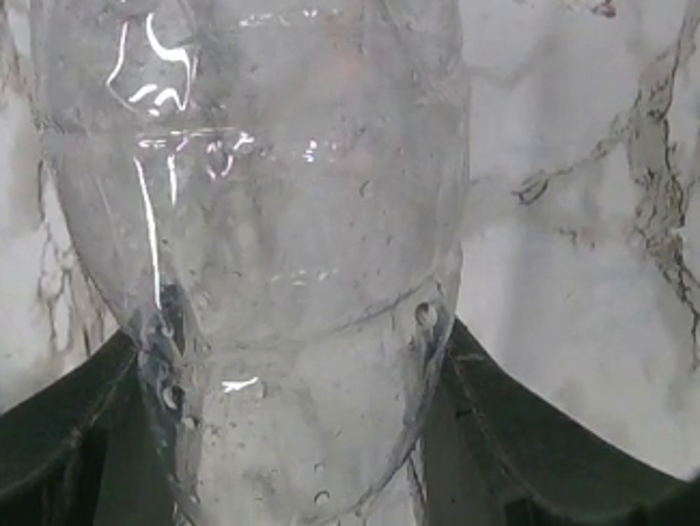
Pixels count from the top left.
Operator: Tell me the distance from the viewpoint to point x=261, y=7.
[A] 15.4 cm
[B] 2.3 cm
[C] 8.2 cm
[D] 4.4 cm
Robot: C
Operator: Checking: how far is point x=306, y=59 from my camera right now?
[A] 8.3 cm
[B] 16.4 cm
Robot: A
Operator: Determine whether point x=552, y=80 is positioned farther from the camera than point x=117, y=294.
[A] Yes
[B] No
Robot: A
Operator: What's the 3D distance point x=203, y=98 to point x=261, y=7 (centimeters)?
Robot: 1.1 cm.
Operator: What distance is point x=171, y=352 from the camera at?
[A] 19.1 cm
[B] 4.6 cm
[C] 9.3 cm
[D] 39.1 cm
Robot: C
Operator: Estimate how far point x=552, y=80 lies from point x=171, y=352 in the physical scene.
[A] 23.8 cm
[B] 12.7 cm
Robot: A
Operator: Estimate the camera's range to point x=194, y=130.
[A] 3.5 cm
[B] 8.4 cm
[C] 5.4 cm
Robot: B
